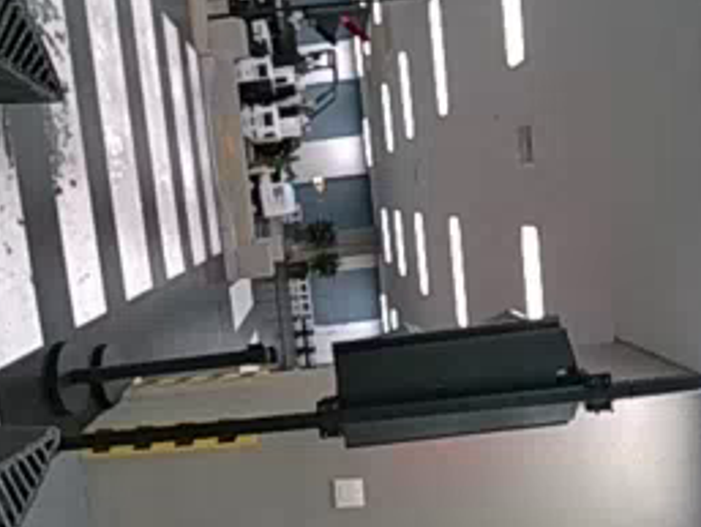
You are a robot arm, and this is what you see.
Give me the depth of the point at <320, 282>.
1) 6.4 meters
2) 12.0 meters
2

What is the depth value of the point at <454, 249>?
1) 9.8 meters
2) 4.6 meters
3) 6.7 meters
3

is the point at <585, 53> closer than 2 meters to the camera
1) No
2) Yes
1

